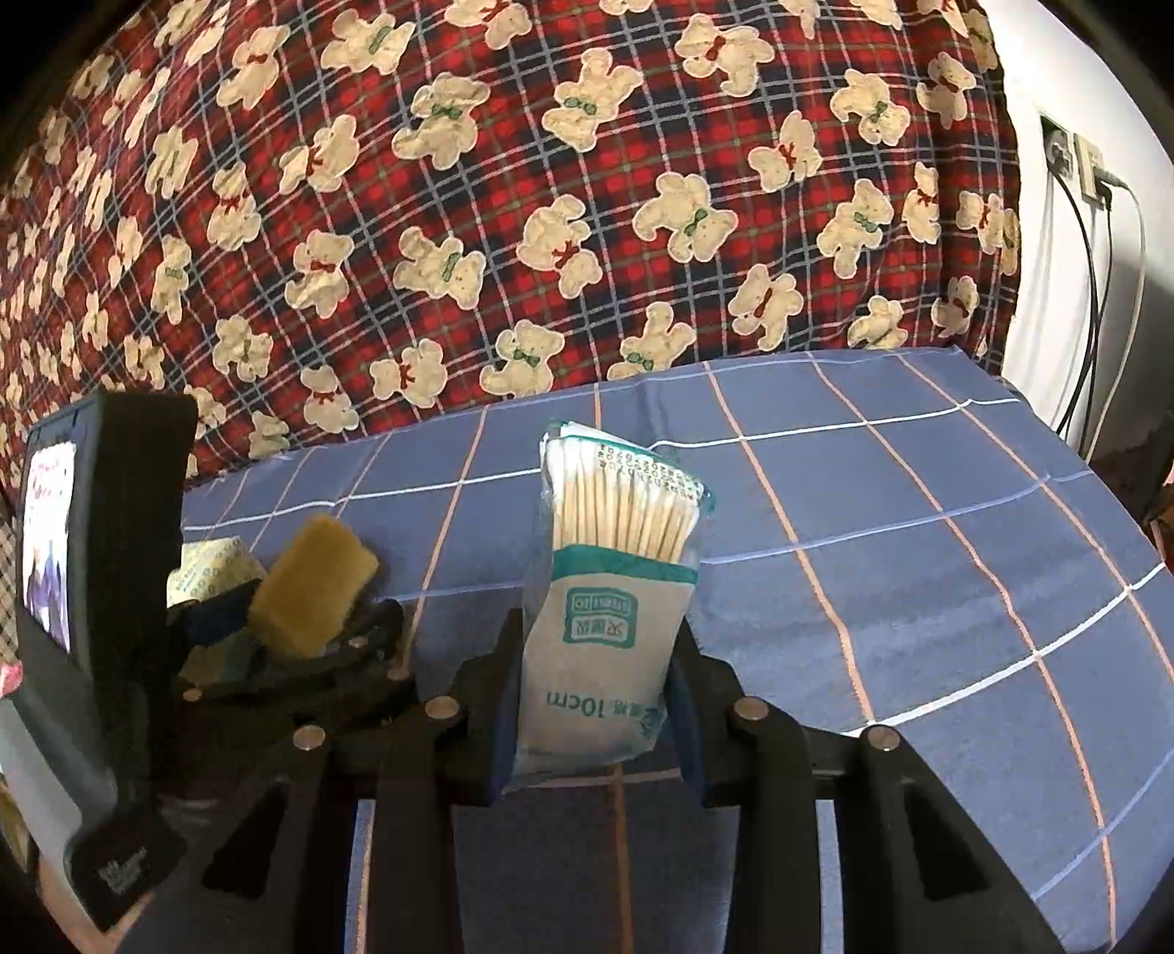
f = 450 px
The real-world width of the small white packet near (609, 588) is close to 4.0 centimeters.
The distance between the lens and the sponge near (299, 607) is 16.1 centimeters.
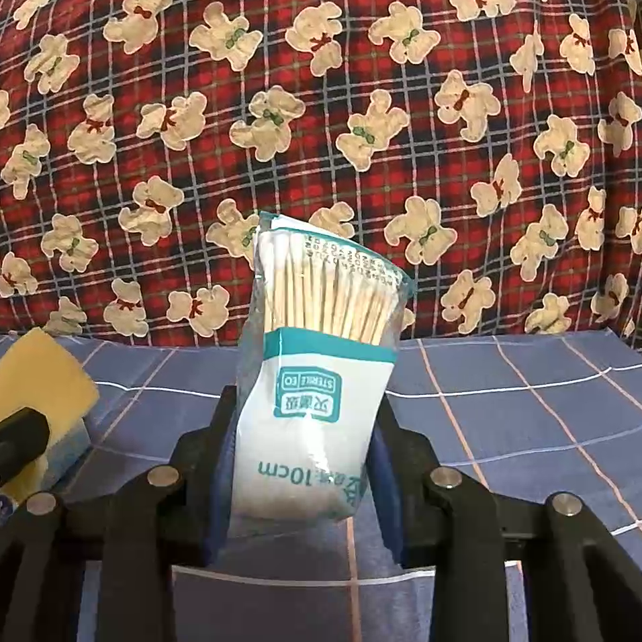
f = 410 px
The real-world width of the cotton swab packet near (319, 336) is close to 4.0 centimeters.
The distance between the lens and the blue checked cloth near (319, 618) is 14.5 centimeters.
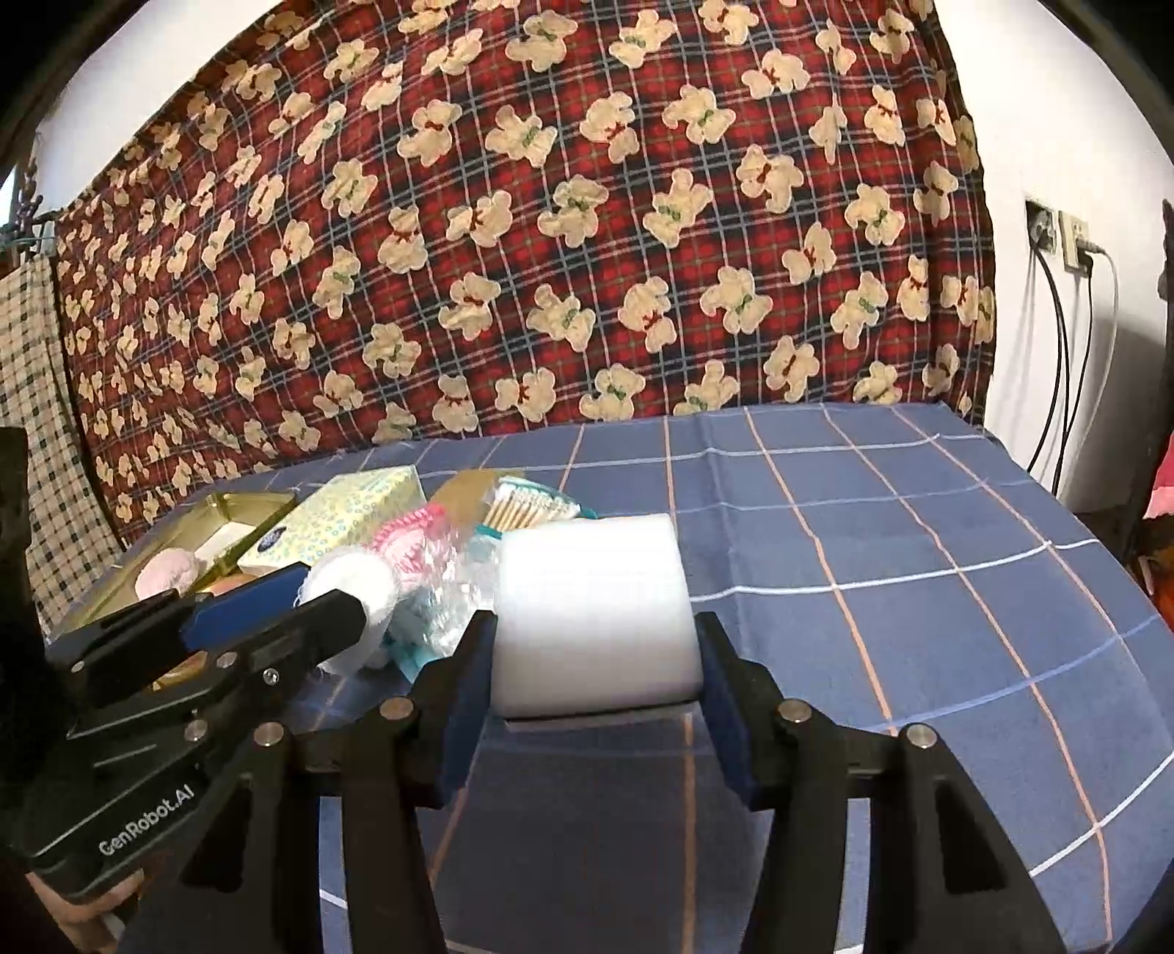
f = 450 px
The real-world width of the white sponge near (596, 630) is close to 5.1 centimeters.
The distance between the lens and the cloth near (438, 216) is 38.0 centimeters.
